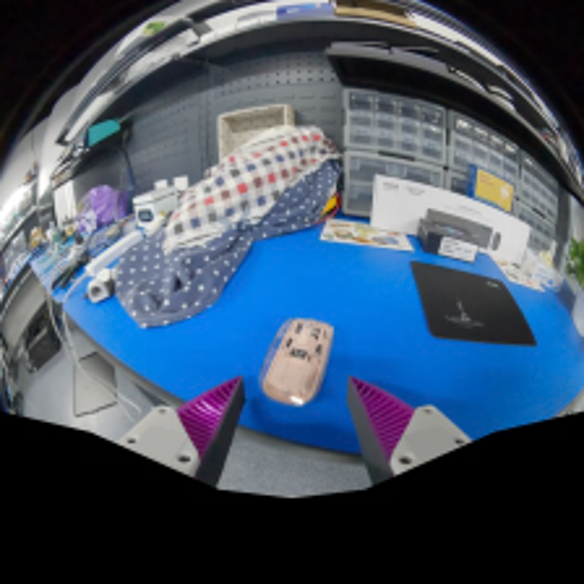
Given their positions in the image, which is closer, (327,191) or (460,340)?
(460,340)

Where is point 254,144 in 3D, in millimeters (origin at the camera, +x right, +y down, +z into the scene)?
(-106, -405, 530)

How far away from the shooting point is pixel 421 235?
0.477 meters

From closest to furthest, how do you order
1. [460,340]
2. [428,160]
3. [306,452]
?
[306,452], [460,340], [428,160]

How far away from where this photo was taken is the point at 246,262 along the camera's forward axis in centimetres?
41.6

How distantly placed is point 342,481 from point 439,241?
0.926m

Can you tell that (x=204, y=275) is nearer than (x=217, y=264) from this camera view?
Yes

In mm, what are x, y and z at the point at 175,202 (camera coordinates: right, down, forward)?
(-411, -315, 684)

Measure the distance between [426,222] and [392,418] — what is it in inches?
20.00

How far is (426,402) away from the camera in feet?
0.585

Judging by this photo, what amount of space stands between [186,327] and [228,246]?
7.18 inches

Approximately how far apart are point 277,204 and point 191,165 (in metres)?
0.647

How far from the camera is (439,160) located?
0.434 meters

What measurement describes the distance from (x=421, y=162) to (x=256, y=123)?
1.847ft

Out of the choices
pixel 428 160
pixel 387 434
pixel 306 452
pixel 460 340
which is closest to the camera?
pixel 387 434

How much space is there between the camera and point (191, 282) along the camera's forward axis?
289 millimetres

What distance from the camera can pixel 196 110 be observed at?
25.95 inches

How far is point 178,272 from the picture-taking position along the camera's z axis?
31.9 cm

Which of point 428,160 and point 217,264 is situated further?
point 428,160

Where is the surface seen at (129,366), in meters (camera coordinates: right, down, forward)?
(-0.203, 0.093, 0.216)

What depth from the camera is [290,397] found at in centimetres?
18.9

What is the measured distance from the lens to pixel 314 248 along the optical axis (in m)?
0.456

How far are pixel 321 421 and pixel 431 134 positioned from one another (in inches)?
26.23
